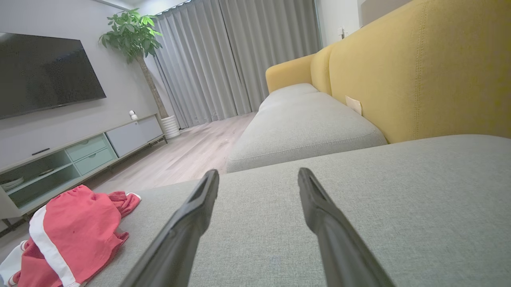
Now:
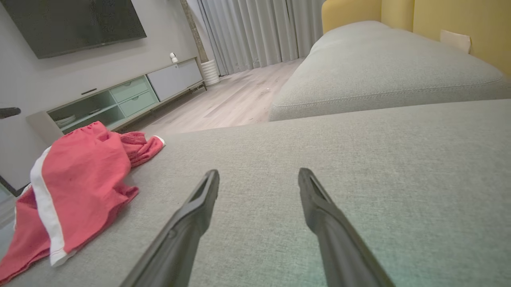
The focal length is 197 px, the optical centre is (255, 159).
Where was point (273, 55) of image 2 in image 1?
[229, 109]
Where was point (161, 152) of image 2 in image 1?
[139, 205]
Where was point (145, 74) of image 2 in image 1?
[104, 132]
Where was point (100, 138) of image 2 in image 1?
[92, 198]
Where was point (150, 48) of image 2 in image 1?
[109, 107]
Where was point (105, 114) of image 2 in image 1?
[58, 174]
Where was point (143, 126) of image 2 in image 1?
[99, 184]
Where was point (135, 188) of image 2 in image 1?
[126, 233]
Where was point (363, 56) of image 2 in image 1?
[292, 118]
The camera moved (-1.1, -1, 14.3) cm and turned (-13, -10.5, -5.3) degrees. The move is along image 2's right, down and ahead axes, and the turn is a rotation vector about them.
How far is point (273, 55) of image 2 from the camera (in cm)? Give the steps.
In image 1: (229, 109)
Lens distortion: small
Without the rotation = (229, 109) rotated by (13, 10.5, 5.3) degrees = (272, 57)
Disparity in y = 57 - 55 = 2 px, too small to triangulate
Depth by eye ~ 348.1 cm
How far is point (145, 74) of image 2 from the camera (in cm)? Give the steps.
In image 1: (104, 132)
Lens distortion: small
Without the rotation = (104, 132) rotated by (13, 10.5, 5.3) degrees = (152, 78)
Disparity in x = 152 - 145 = 7 px, too small to triangulate
Depth by eye ~ 211.7 cm
